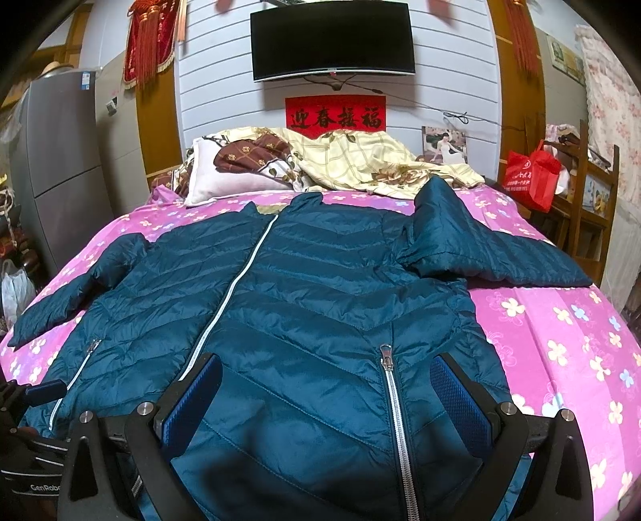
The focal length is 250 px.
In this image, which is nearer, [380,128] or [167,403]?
[167,403]

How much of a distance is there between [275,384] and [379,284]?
169 millimetres

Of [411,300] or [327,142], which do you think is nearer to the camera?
[411,300]

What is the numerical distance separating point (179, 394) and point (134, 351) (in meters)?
0.198

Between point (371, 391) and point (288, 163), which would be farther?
point (288, 163)

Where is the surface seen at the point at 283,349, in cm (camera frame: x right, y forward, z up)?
(-3.4, 20.6, -5.6)

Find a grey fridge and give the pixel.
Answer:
(56, 160)

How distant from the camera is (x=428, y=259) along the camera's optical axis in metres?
0.290

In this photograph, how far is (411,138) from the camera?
1023mm

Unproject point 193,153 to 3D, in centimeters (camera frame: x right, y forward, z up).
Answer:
(-59.8, 91.4, 60.7)

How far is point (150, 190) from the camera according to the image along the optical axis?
4.142 feet

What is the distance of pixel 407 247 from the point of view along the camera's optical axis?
344 millimetres

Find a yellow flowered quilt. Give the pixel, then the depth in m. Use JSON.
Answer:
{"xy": [373, 164], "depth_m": 0.903}

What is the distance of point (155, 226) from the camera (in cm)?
63.7

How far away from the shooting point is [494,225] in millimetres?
506

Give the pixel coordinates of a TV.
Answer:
(333, 40)

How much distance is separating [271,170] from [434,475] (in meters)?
0.899

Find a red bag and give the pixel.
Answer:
(531,174)

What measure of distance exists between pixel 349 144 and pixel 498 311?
38.32 inches

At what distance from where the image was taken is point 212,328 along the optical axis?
23.9 cm

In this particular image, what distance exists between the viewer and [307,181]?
820 mm
